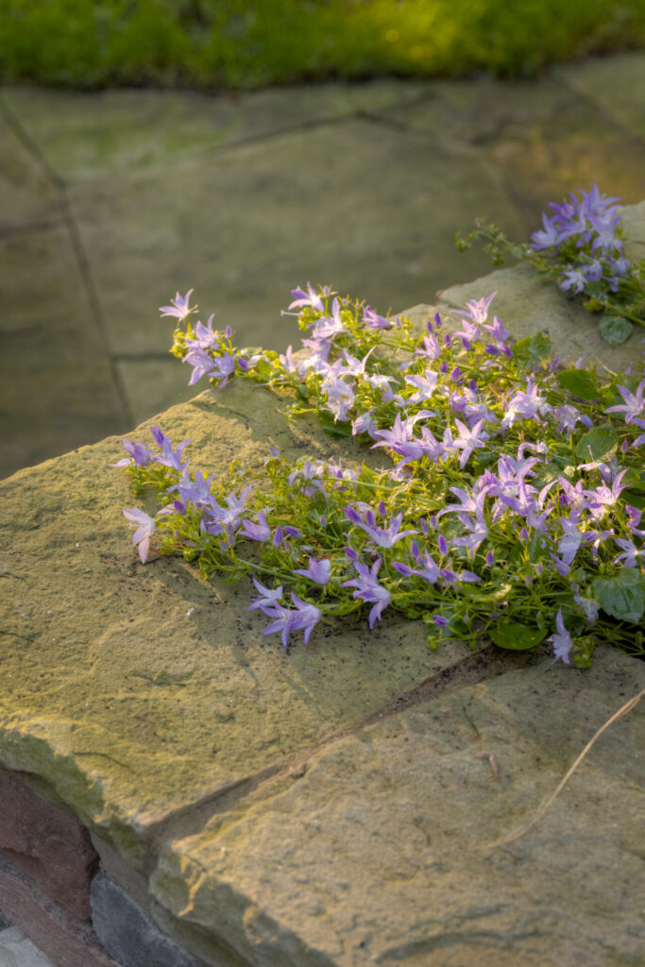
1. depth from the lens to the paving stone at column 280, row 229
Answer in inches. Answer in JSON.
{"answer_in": 69.0}
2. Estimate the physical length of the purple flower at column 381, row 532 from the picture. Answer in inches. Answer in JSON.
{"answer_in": 1.6}
